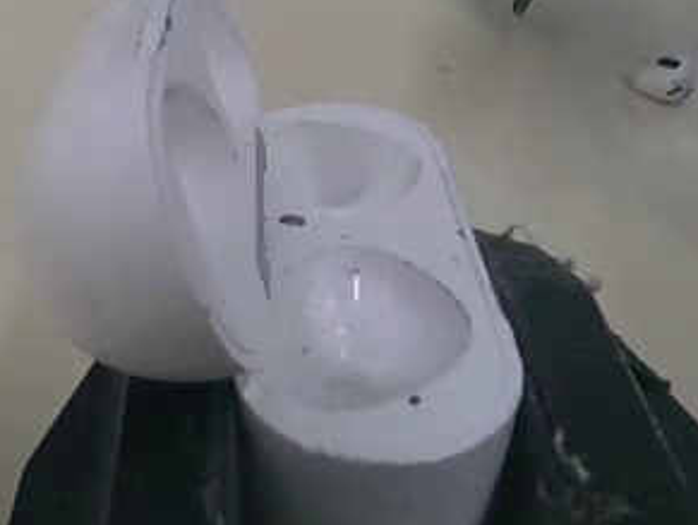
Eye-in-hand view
Input: Has the case at [346, 375] got more than 2.8 cm of space between it and the camera? (yes/no)
Output: yes
Input: Has the spot at pixel [368, 384] got more than 3 cm of space between it and the camera? (yes/no)
Output: yes
Input: Has the spot at pixel [516, 116] got more than 45 cm of space between it and the camera? (yes/no)
Output: no
